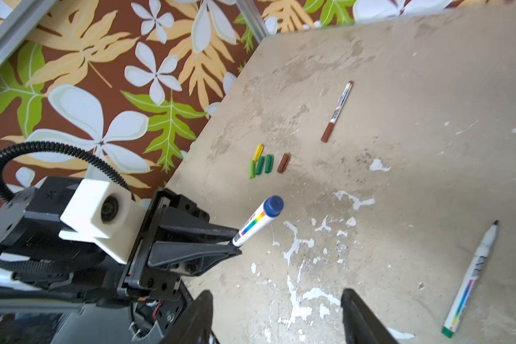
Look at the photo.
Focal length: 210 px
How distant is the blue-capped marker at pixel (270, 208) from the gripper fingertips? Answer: 4.1 cm.
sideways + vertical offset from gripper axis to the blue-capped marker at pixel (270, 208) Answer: 0.1 cm left, 2.7 cm up.
